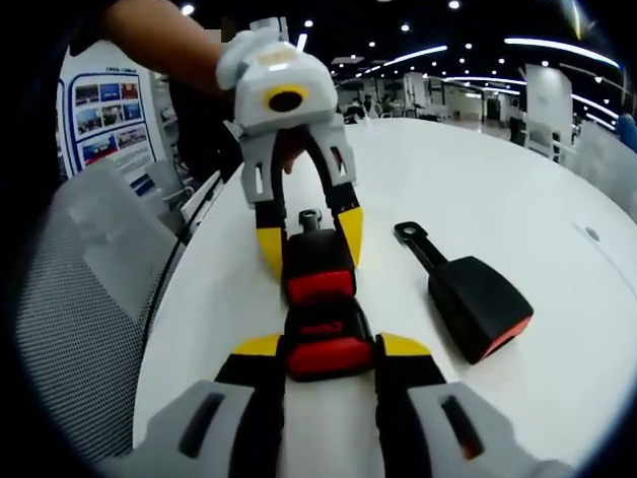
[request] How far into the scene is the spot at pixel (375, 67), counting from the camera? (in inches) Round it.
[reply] 179 in
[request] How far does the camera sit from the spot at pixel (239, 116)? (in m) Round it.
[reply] 0.13 m
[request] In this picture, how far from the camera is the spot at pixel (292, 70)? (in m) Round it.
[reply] 0.10 m
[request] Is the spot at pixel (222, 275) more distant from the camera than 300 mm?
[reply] no
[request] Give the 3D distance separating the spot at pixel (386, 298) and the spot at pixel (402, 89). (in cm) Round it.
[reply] 654 cm
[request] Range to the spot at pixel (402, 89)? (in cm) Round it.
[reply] 460 cm
